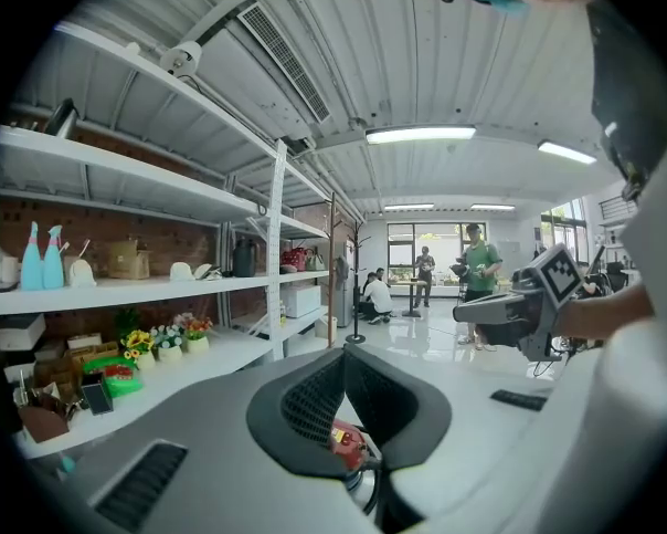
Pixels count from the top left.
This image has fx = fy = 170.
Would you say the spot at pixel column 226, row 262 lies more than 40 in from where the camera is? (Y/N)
Y

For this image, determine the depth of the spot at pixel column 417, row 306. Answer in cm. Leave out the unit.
391.7

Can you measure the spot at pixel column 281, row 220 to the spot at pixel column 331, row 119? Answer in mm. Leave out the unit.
1626

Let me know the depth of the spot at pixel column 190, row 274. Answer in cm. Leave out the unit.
65.2

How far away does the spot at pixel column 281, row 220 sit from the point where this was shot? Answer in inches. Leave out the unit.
43.3

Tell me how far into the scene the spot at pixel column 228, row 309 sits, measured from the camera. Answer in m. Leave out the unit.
1.287

